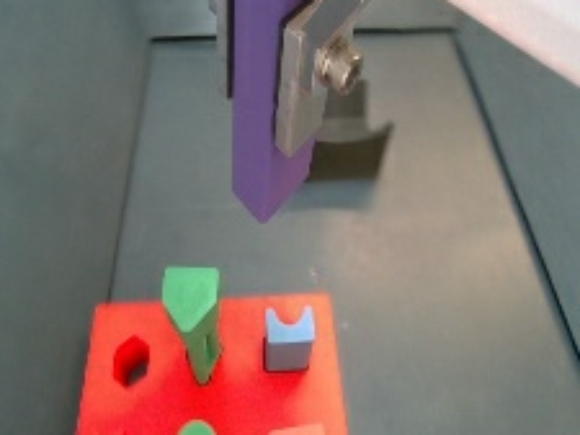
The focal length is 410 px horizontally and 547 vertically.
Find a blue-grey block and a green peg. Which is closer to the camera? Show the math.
Blue-grey block: pixel (287, 346), depth ≈ 32.9 cm
Green peg: pixel (192, 299), depth ≈ 28.7 cm
Depths: 28.7 < 32.9
Closer to the camera: green peg
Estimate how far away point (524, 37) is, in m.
0.063
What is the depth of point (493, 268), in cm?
45.9
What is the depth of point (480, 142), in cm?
54.7
